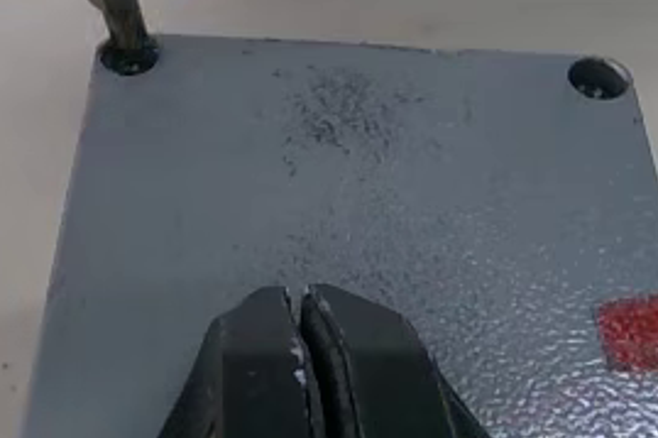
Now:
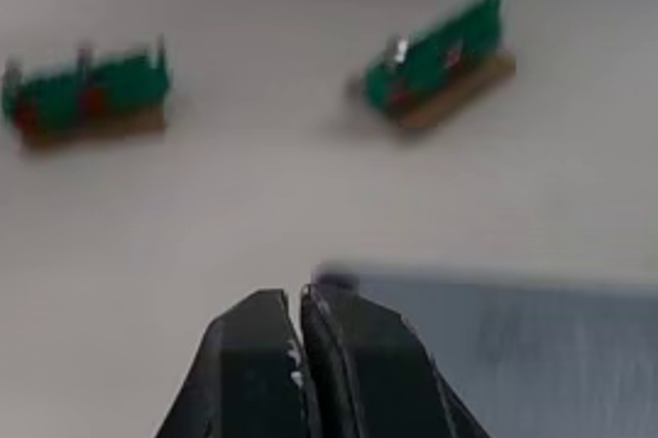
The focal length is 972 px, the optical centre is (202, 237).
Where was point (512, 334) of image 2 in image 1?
[366, 118]
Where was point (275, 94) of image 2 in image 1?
out of view
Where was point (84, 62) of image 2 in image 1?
out of view
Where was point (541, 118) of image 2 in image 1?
out of view
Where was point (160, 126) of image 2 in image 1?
out of view
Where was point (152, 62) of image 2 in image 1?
out of view
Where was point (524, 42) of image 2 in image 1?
out of view
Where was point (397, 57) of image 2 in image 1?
out of view
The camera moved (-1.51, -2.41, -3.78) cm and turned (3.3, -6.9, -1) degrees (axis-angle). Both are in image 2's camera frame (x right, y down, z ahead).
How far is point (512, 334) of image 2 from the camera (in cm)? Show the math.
In image 1: (366, 118)
Lens distortion: small
Without the rotation = (366, 118) rotated by (-3.3, 6.9, 1) degrees = (490, 176)
Shift in y = 176 - 334 = -158 px
Pixels from centre = 176 - 237 = -61 px
Depth = (focal length · move down - pixels from centre · move ahead) / shift = (972 · (-2.41) - (-61) · (-3.78)) / (-158) = (-2342.52 - 230.58) / (-158) = -2573.1 / (-158) = 16.3 cm
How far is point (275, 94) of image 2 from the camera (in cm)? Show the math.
In image 1: out of view, so can't triangulate
Estimated depth ≈ 28.2 cm
